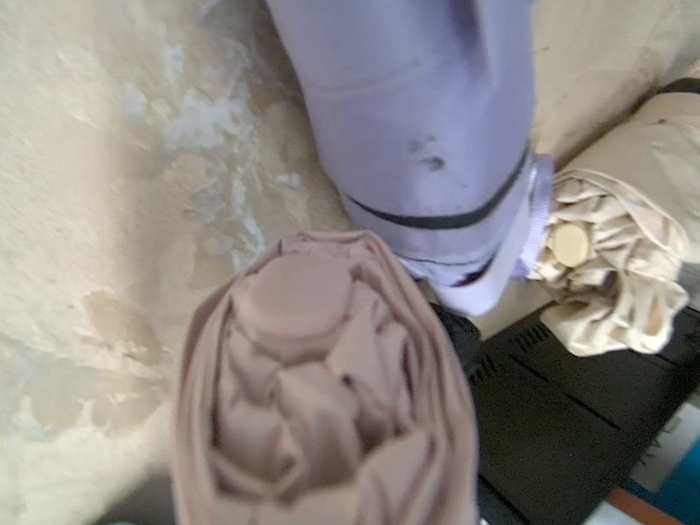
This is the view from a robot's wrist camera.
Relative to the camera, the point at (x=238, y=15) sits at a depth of 3.5 in.
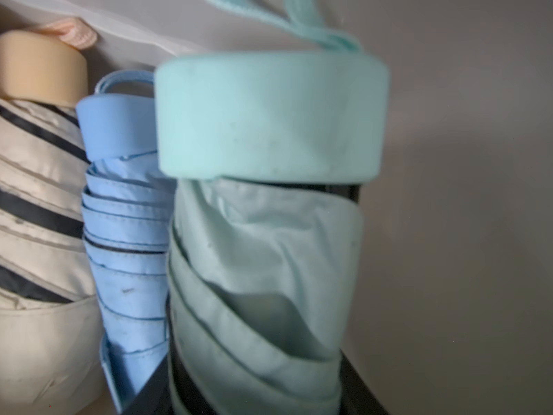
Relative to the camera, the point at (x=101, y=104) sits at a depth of 3.4 in.
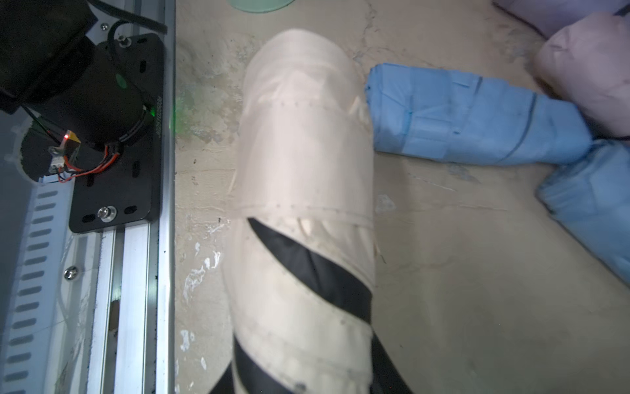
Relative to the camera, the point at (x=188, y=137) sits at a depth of 8.4 in.
